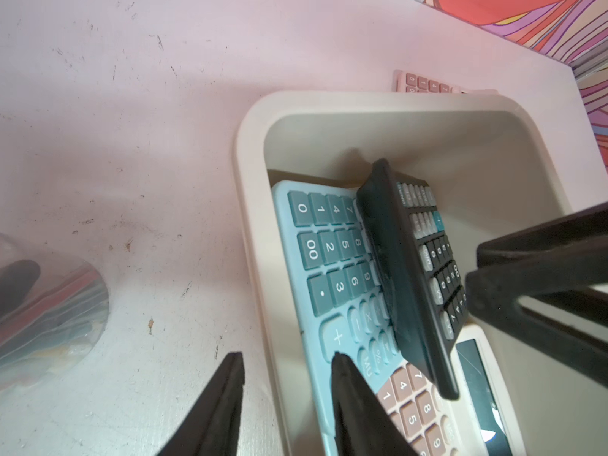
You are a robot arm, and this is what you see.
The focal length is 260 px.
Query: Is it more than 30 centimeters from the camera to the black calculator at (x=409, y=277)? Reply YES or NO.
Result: NO
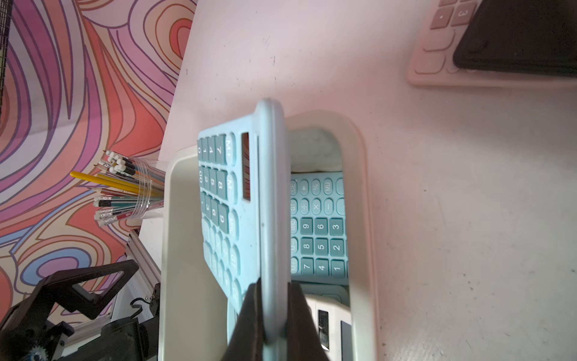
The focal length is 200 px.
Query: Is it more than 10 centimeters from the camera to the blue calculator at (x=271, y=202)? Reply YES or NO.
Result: NO
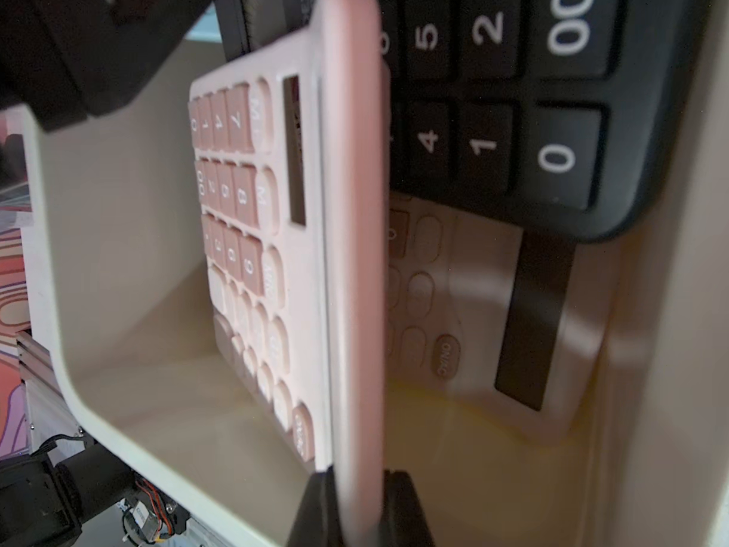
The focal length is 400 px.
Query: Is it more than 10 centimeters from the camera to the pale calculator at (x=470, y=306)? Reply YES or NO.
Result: YES
